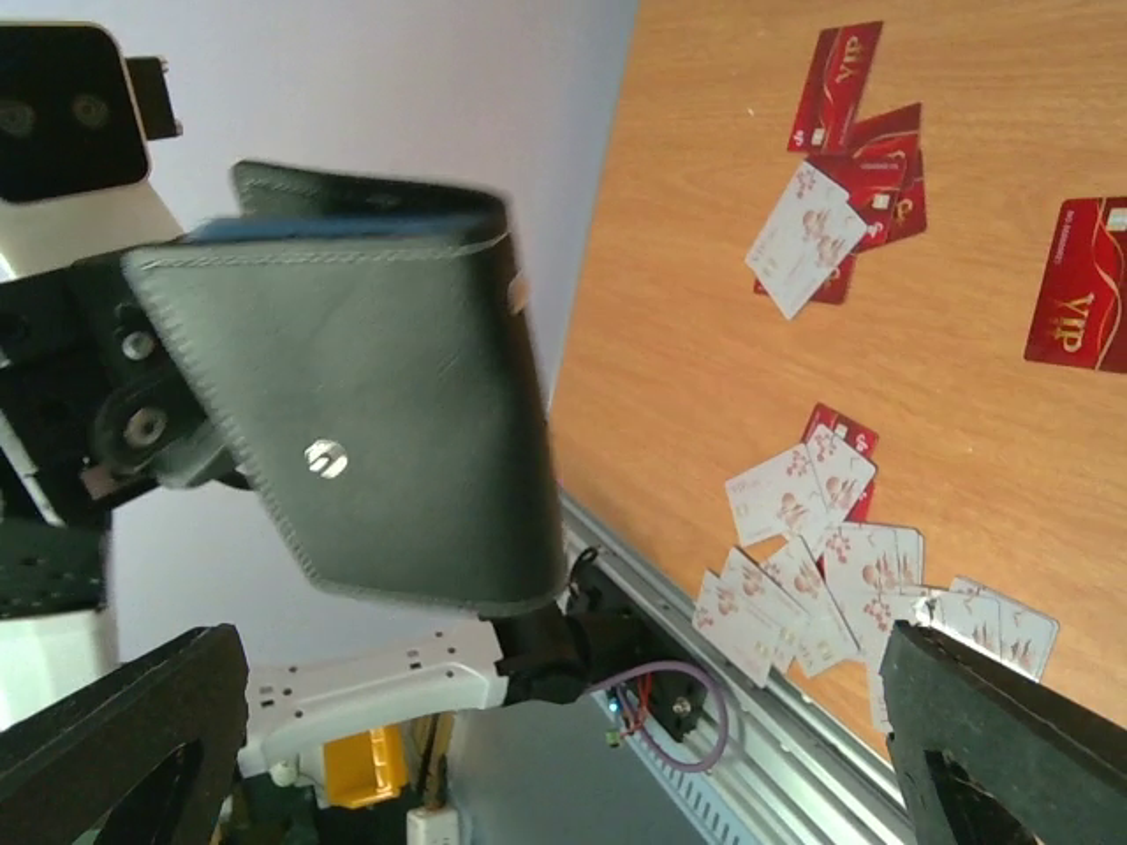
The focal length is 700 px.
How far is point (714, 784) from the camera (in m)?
0.543
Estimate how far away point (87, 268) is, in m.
0.176
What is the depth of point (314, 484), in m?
0.158
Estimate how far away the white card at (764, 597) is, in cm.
50.0
